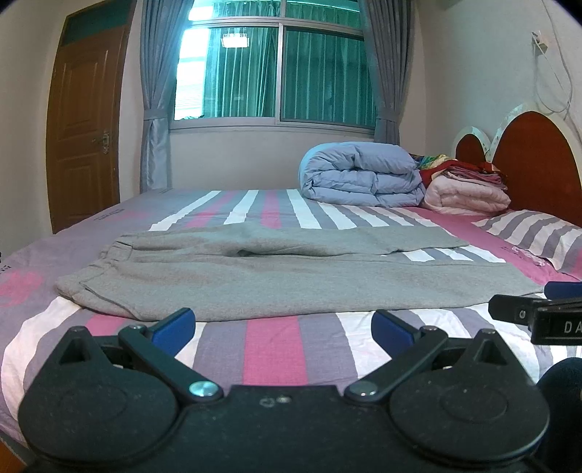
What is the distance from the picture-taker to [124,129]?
150.6cm

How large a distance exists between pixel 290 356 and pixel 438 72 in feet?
7.18

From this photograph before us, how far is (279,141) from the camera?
174.3 cm

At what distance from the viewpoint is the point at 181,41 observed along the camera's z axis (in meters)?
1.37

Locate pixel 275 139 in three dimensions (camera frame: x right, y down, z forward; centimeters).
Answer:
(-6.6, -72.5, 173.5)

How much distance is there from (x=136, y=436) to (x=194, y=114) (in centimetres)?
199.6

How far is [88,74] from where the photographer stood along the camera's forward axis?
4.185ft

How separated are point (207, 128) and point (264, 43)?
77.4 cm

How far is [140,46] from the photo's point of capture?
1262mm

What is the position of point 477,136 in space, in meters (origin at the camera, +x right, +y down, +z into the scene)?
(1.134, -0.655, 1.221)

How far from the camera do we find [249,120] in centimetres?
169.5

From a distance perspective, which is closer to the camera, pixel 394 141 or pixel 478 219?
pixel 478 219

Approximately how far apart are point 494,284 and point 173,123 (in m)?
1.89

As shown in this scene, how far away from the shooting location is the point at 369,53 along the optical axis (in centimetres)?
155.5

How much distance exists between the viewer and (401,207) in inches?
41.19

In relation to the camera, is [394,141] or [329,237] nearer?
[329,237]

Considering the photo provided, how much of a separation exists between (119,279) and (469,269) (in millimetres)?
628

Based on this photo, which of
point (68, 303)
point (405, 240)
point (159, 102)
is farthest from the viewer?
point (159, 102)

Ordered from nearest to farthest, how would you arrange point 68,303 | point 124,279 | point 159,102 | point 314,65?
1. point 68,303
2. point 124,279
3. point 159,102
4. point 314,65

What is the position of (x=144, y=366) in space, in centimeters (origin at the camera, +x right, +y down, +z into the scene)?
(-4.4, 3.7, 7.2)

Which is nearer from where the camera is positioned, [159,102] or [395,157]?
[395,157]

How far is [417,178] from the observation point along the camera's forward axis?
3.500 ft

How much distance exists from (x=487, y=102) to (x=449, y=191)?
781 mm
